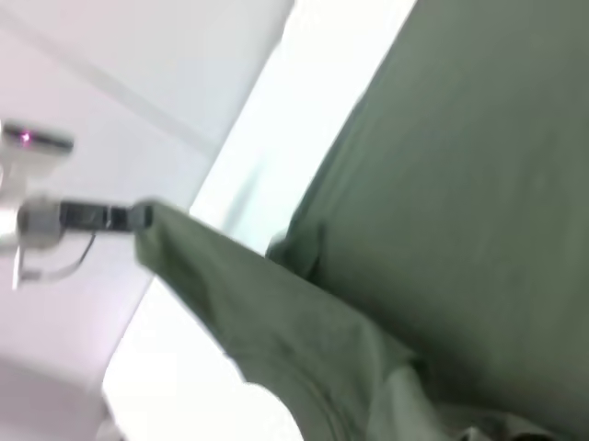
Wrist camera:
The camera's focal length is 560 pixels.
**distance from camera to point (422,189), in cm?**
46.9

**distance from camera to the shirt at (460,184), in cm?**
43.7

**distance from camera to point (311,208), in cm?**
59.8

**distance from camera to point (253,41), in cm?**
93.8

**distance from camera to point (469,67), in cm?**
49.1

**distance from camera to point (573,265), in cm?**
33.0

